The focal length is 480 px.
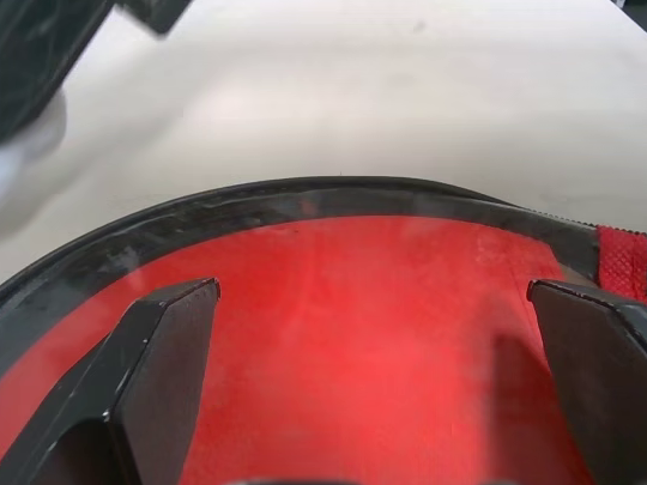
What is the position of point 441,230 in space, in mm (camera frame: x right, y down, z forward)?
(33, -3, 133)

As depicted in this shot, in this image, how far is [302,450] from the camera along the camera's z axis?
0.300 ft

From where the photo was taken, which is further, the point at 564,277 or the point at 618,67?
the point at 618,67

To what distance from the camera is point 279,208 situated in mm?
147

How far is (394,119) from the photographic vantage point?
0.207m

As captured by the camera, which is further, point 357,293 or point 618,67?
point 618,67

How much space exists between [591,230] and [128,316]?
0.114 meters

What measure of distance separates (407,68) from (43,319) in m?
0.201

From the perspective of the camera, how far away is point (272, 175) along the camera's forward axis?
183 millimetres

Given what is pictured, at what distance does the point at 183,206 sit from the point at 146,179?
0.048 meters

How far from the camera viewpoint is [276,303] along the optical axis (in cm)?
12.0

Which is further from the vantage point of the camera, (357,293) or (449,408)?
(357,293)

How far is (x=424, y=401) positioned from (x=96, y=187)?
0.480ft

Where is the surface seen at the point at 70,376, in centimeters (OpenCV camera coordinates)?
(-3.5, 1.9, 6.5)

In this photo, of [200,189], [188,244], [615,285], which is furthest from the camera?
[200,189]

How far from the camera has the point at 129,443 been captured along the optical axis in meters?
0.060

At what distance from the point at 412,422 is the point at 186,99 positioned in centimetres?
19.5

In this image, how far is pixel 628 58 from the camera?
0.786 ft

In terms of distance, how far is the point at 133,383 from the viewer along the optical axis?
0.062 m

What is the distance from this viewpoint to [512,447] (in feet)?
0.288

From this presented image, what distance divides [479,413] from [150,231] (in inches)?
4.06

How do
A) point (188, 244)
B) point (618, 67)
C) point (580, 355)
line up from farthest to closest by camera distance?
point (618, 67)
point (188, 244)
point (580, 355)

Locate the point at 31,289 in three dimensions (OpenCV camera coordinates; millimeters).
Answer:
(-78, 13, 127)
